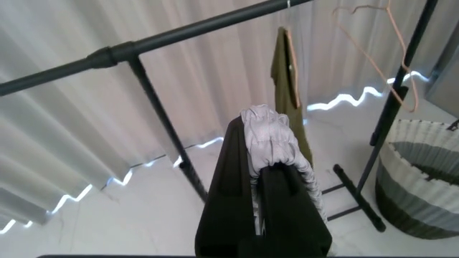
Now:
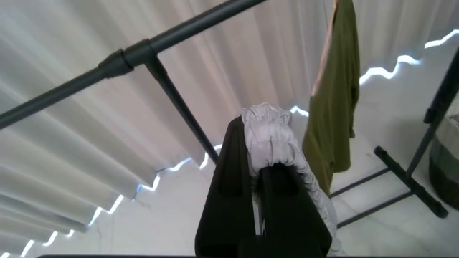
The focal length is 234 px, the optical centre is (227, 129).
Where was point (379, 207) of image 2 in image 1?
[330, 218]
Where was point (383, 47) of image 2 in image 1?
[351, 77]
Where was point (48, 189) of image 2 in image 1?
[15, 171]
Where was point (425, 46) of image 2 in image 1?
[387, 82]
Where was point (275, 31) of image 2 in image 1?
[256, 49]
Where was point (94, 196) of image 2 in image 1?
[62, 181]
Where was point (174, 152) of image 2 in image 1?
[151, 149]
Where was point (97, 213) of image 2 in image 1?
[62, 201]
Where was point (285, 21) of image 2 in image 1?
[266, 41]
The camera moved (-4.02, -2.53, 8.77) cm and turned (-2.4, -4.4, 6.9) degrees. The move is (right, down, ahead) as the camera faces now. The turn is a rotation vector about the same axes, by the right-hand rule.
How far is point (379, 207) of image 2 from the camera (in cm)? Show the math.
In image 1: (330, 218)
Lens distortion: small
Without the rotation = (330, 218) rotated by (2.4, 4.4, -6.9) degrees = (360, 196)
Disparity in x = 360 - 379 = -19 px
Pixels from centre = 360 - 227 = 133 px
Depth = (focal length * move right - pixels from centre * move ahead) / disparity = (234 * (-4.02) - 133 * 8.77) / (-19) = (-940.68 - 1166.41) / (-19) = -2107.09 / (-19) = 110.9 cm
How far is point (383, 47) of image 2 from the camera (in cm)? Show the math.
In image 1: (351, 77)
Lens distortion: small
Without the rotation = (351, 77) rotated by (2.4, 4.4, -6.9) degrees = (368, 48)
Disparity in x = 368 - 383 = -15 px
Pixels from centre = 368 - 227 = 141 px
Depth = (focal length * move right - pixels from centre * move ahead) / disparity = (234 * (-4.02) - 141 * 8.77) / (-15) = (-940.68 - 1236.57) / (-15) = -2177.25 / (-15) = 145.2 cm
